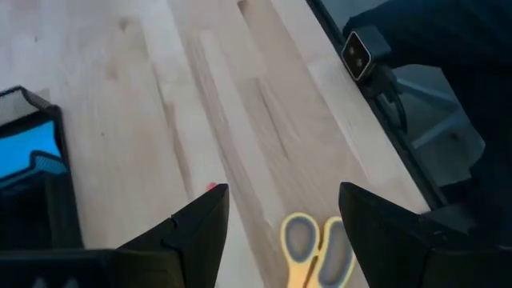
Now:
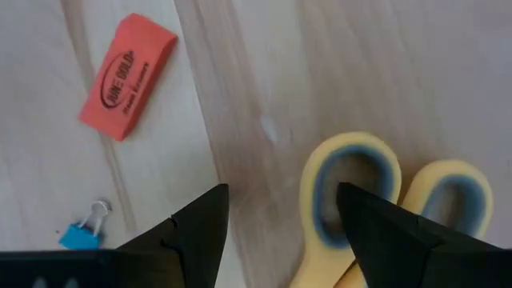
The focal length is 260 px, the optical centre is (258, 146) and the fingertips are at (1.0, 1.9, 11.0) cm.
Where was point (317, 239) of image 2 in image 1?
[292, 261]
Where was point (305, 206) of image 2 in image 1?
[283, 246]
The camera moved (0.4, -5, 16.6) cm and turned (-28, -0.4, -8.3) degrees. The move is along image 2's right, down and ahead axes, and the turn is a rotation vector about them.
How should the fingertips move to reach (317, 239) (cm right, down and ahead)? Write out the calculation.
Match in image 1: (292, 261)
Lens distortion: small
Corrected for the turn = (292, 261) rotated by (28, 0.4, 8.3) degrees = (284, 131)
Parallax in y = 131 - 239 = -108 px
Pixels from centre = 131 - 146 = -15 px
Depth = (focal length · move down - pixels from centre · move ahead) / parallax = (260 · (-5) - (-15) · 16.6) / (-108) = (-1300 - (-249)) / (-108) = -1051 / (-108) = 9.7 cm
Right of the camera = (x - centre x) · depth / focal length = (317 - 258) · 9.7 / 260 = 2.2 cm
Down from the camera = (y - centre y) · depth / focal length = (239 - 146) · 9.7 / 260 = 3.5 cm
From the fingertips = (right, down, depth) - fingertips = (2.2, 3.5, 9.7) - (1.0, 1.9, 11.0) = (1.2, 1.6, -1.3) cm
Between the fingers? maybe
